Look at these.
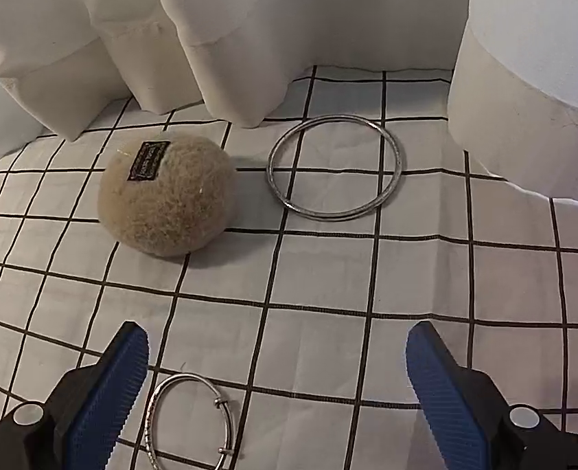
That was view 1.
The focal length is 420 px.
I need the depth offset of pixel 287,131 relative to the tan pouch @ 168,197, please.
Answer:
The distance from the camera to pixel 287,131 exceeds that to the tan pouch @ 168,197 by 5.9cm.
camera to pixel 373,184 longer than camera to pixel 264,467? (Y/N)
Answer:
Y.
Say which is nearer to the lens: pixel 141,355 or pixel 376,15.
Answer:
In the depth comparison of pixel 141,355 and pixel 376,15, the closer one is pixel 141,355.
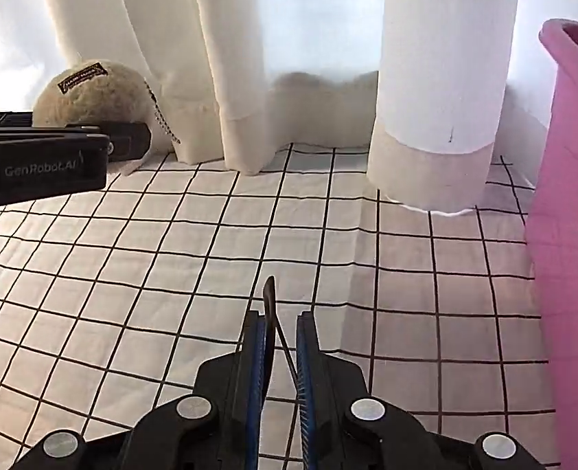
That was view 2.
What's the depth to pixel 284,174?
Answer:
From the lens, pixel 284,174 is about 42.7cm away.
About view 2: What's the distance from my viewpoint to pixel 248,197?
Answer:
The depth of pixel 248,197 is 40.7cm.
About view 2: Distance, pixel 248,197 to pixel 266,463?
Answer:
The real-world distance between pixel 248,197 and pixel 266,463 is approximately 24.8cm.
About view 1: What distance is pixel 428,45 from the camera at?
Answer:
The scene depth at pixel 428,45 is 23.9cm.
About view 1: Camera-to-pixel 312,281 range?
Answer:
The scene depth at pixel 312,281 is 19.8cm.
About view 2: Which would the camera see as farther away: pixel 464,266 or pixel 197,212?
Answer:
Looking at pixel 464,266 and pixel 197,212, the one further back is pixel 197,212.
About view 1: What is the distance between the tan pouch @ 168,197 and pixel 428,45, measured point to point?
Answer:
The distance of the tan pouch @ 168,197 from pixel 428,45 is about 18.4cm.
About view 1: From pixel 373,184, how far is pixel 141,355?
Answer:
The straight-line distance between pixel 373,184 and pixel 141,355 is 15.0cm.
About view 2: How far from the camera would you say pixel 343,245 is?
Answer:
In camera coordinates, pixel 343,245 has a depth of 35.3cm.
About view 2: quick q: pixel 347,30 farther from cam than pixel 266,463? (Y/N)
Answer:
Y.
